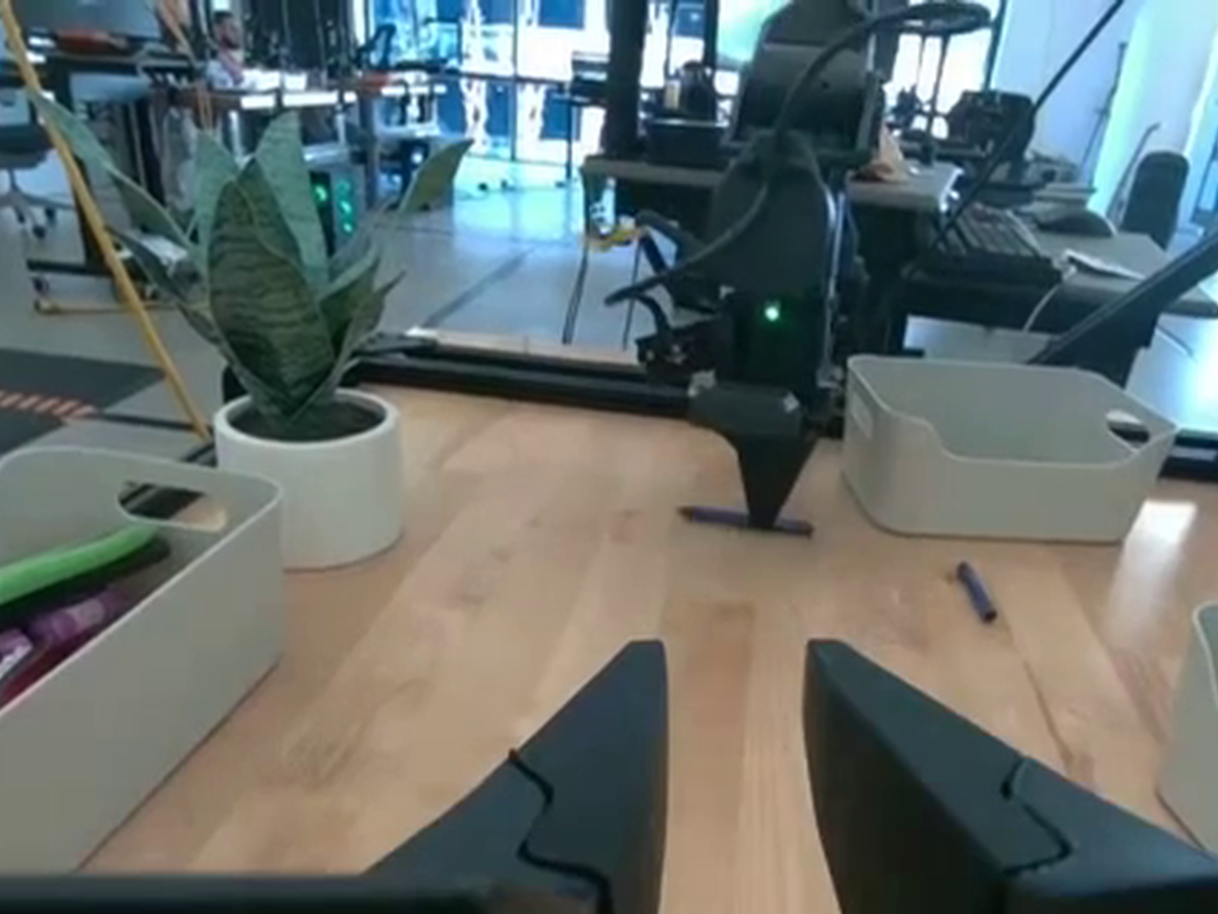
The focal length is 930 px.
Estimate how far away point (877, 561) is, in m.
0.562
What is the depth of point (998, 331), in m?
1.132
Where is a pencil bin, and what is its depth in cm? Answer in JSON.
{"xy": [986, 478], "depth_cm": 56.3}
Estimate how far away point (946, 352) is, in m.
1.134
